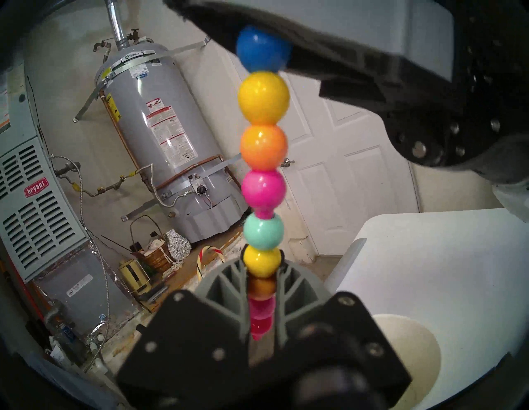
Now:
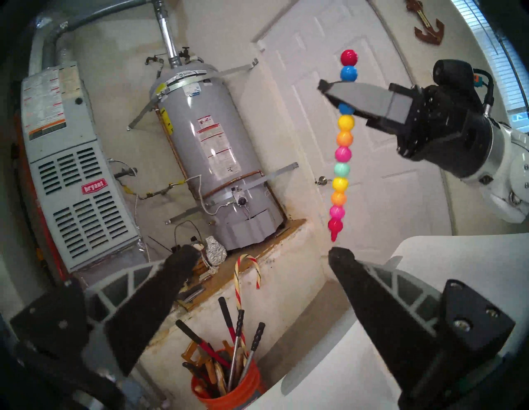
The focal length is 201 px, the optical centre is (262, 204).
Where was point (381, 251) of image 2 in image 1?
[349, 231]
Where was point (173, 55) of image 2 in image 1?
[120, 38]
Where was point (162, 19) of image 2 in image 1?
[111, 4]
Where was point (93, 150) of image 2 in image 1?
[33, 148]
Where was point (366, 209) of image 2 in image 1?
[331, 188]
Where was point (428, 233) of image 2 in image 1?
[394, 209]
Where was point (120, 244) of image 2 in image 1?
[70, 248]
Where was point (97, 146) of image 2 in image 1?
[37, 143]
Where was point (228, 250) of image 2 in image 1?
[192, 243]
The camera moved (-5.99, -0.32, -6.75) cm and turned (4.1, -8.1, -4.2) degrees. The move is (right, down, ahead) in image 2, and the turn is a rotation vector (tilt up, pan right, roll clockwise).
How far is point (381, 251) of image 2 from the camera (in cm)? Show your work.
Same point in image 1: (349, 231)
Lens distortion: small
Corrected for the turn = (349, 231) rotated by (-4.1, 8.1, 4.2) degrees = (384, 256)
Disparity in y = 256 - 251 = 5 px, too small to triangulate
Estimated depth ~ 136.7 cm
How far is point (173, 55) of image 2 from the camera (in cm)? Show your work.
Same point in image 1: (120, 38)
Lens distortion: too large to triangulate
Estimated depth ~ 151.6 cm
